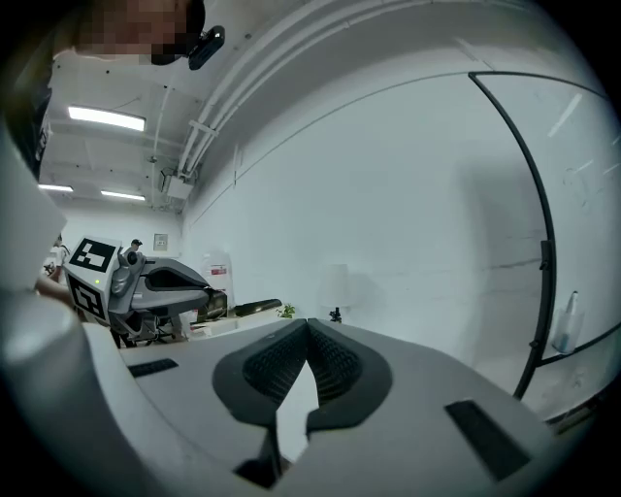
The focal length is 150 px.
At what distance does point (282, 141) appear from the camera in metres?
1.158

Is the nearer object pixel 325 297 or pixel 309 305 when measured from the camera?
pixel 325 297

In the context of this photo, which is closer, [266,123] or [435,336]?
[435,336]

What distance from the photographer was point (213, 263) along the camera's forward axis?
1.444 metres

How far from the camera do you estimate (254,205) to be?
1.315 metres

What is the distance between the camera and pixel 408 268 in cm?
57.2

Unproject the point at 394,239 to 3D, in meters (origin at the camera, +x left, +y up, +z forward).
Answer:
(-0.387, 0.026, 0.616)

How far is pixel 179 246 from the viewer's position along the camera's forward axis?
4.531 metres

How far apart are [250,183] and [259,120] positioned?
0.963 meters

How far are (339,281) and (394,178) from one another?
1.838ft

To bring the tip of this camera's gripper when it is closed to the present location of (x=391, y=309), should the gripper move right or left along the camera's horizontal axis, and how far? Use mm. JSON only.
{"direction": "right", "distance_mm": 385}

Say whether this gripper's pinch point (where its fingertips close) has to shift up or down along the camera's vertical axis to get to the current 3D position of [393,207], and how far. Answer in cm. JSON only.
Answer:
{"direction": "up", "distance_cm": 23.1}

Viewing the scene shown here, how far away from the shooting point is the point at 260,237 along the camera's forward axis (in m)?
1.223

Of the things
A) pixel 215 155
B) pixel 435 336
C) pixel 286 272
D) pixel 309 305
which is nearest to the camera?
pixel 435 336

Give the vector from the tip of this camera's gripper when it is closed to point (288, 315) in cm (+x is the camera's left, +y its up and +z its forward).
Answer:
(12.4, -39.1, 75.4)

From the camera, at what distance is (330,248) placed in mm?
813

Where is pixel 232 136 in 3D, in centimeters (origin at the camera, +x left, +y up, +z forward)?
(134.6, 189.5, 203.8)

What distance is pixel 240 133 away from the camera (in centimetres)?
182.6

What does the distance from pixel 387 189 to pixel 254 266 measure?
1.158 meters

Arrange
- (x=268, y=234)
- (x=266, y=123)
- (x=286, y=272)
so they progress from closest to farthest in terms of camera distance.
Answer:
(x=286, y=272)
(x=268, y=234)
(x=266, y=123)

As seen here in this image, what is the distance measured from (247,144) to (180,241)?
510.5 cm

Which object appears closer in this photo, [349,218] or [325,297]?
[325,297]

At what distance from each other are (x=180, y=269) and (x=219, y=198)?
2251 millimetres

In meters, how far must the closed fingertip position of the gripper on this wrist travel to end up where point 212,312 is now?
0.176

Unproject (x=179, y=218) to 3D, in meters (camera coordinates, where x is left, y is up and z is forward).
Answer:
(5.130, 1.028, 4.600)

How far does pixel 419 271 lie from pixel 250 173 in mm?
1679

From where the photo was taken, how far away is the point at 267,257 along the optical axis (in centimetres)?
114.8
